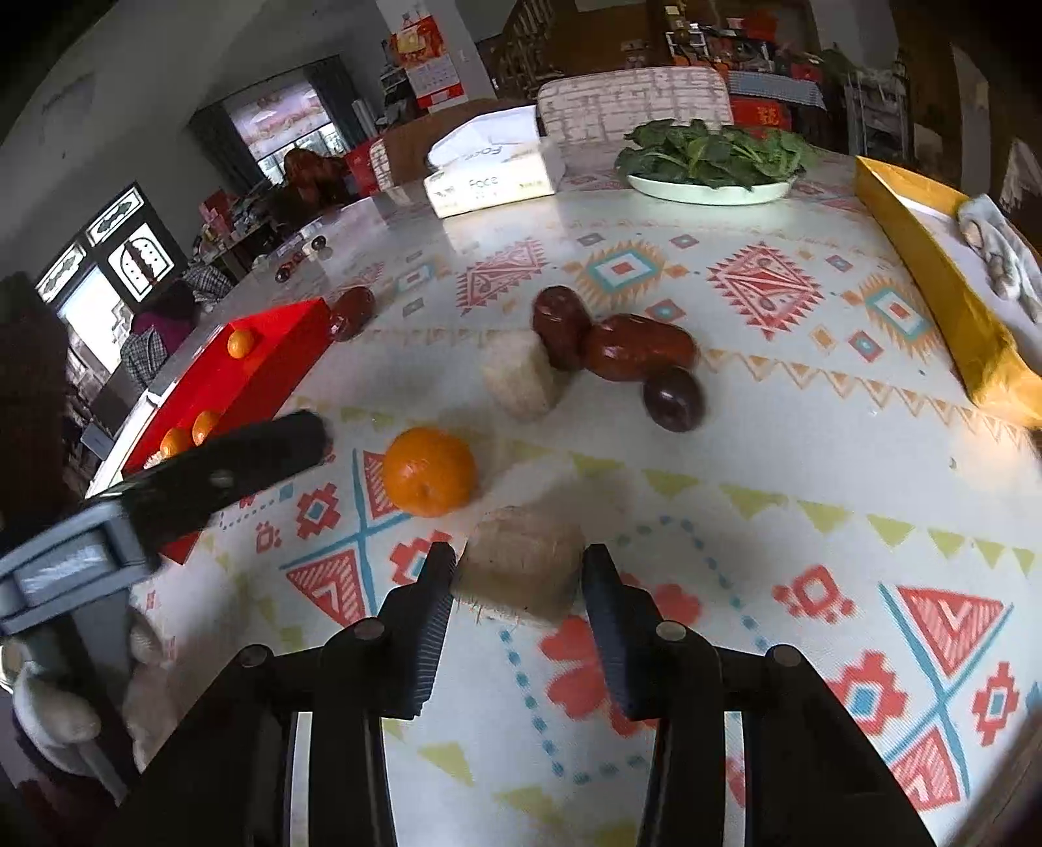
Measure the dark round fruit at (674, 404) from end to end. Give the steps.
Physical span ~ 2.4 cm
Opposite edges: (663, 369), (684, 432)
Span in pixels = sqrt((684 - 663)**2 + (432 - 369)**2) = 66 px
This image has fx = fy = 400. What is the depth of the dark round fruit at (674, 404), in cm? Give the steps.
Depth = focal length * physical span / span in pixels = 400 * 2.4 / 66 = 14.5 cm
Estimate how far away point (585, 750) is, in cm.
9.4
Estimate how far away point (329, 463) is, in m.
0.209
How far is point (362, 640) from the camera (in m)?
0.071
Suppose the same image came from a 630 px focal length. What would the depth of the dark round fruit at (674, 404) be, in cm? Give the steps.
Depth = focal length * physical span / span in pixels = 630 * 2.4 / 66 = 22.9 cm
